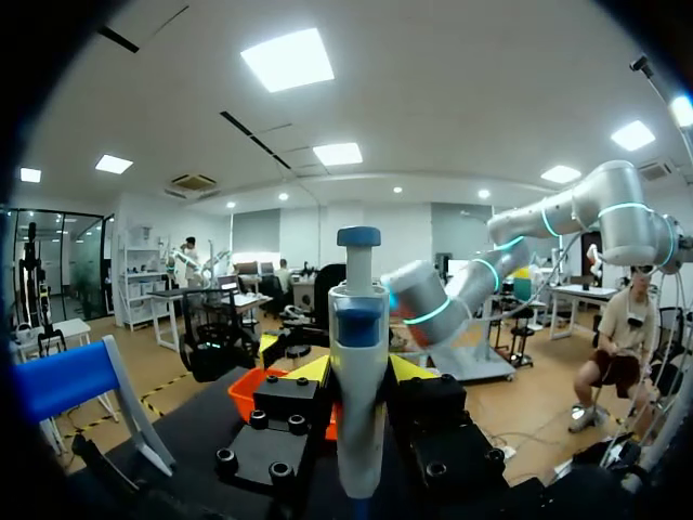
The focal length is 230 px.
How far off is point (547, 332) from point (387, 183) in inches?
152.75

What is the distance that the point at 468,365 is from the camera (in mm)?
1975

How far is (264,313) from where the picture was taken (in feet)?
14.937

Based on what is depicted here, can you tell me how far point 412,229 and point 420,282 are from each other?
5.000 metres

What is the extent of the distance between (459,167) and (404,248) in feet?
7.728

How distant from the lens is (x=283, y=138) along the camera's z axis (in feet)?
7.672

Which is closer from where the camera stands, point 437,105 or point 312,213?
point 437,105

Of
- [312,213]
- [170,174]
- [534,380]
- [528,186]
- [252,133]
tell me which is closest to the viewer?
[534,380]

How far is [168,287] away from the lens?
3593 mm

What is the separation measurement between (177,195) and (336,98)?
366.8 cm

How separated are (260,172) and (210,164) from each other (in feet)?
2.942

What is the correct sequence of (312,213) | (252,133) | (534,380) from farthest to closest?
(312,213)
(252,133)
(534,380)

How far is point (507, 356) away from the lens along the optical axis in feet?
6.979

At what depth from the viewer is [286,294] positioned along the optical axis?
440.9cm

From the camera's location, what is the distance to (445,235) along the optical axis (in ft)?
16.824

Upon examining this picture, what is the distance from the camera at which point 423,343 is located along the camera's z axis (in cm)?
41.2

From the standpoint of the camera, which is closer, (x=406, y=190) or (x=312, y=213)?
(x=406, y=190)

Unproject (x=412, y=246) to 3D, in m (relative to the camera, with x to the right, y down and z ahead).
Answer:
(1.259, -0.565, 5.162)

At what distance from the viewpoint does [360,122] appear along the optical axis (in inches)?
85.06

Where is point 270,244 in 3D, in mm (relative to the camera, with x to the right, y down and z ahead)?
(-2216, -683, 5549)

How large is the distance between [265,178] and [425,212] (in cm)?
356.5

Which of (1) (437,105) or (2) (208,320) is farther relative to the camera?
(1) (437,105)

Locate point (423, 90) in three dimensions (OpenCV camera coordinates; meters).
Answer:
(0.597, -1.618, 1.524)
